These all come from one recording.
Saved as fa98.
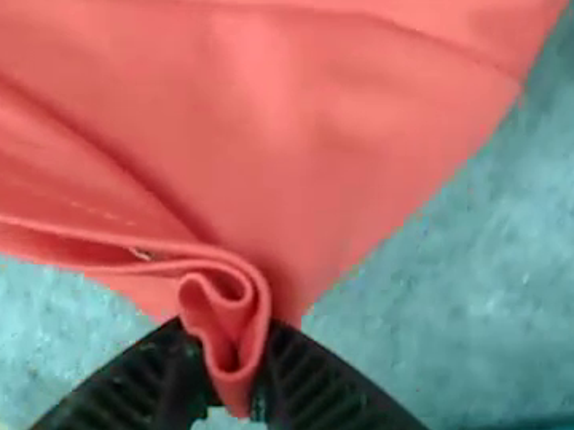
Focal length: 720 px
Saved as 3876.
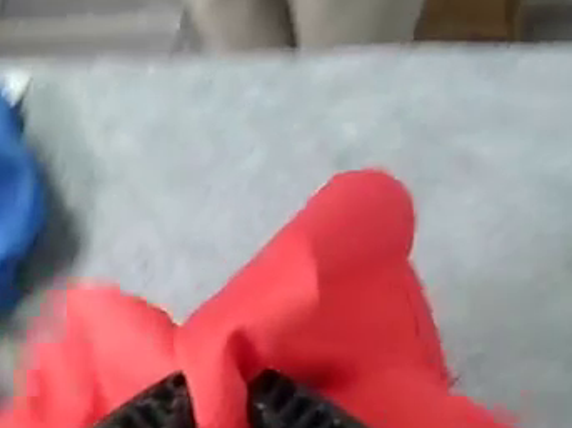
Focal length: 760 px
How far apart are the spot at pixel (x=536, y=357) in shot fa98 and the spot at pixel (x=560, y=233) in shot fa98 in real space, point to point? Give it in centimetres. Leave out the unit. 4.2
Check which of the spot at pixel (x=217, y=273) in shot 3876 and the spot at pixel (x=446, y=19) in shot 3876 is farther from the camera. spot at pixel (x=446, y=19) in shot 3876
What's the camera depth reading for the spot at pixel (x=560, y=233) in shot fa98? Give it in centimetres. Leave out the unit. 20.3
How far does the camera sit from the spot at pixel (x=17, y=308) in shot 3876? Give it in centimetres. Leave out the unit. 42.5
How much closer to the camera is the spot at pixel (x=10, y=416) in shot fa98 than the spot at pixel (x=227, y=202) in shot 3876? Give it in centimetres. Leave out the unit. 16.3
